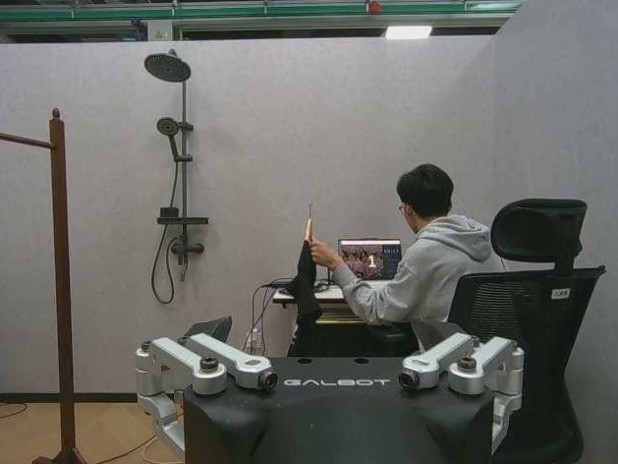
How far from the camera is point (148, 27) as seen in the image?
2.589m

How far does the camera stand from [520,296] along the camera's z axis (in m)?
1.040

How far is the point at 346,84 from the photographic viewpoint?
7.599ft

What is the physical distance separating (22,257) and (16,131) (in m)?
0.776

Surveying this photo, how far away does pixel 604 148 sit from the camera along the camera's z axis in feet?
4.720

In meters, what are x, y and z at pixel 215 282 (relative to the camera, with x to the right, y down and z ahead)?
(-0.570, 0.310, 2.349)

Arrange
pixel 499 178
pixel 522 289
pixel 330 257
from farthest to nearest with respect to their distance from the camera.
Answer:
pixel 499 178, pixel 330 257, pixel 522 289

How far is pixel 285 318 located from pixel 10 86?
221.7cm

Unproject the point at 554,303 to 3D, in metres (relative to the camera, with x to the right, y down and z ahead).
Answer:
(0.618, 0.180, 0.966)

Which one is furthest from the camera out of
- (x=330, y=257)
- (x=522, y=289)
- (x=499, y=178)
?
(x=499, y=178)

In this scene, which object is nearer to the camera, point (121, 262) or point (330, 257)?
point (330, 257)

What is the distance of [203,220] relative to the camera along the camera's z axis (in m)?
2.250

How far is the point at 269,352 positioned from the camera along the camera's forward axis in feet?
7.539

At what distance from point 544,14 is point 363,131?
1.017m

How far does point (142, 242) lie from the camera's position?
2353 mm

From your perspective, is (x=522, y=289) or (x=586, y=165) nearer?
(x=522, y=289)

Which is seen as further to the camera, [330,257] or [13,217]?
[13,217]

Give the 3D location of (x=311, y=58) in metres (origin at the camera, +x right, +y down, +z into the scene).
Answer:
(0.018, -1.042, 2.319)

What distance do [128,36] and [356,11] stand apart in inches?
63.24

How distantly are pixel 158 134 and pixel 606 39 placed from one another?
2.215 meters

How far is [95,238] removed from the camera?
2.358 m

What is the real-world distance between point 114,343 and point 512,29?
2937 mm

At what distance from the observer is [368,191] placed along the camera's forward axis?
7.620 feet
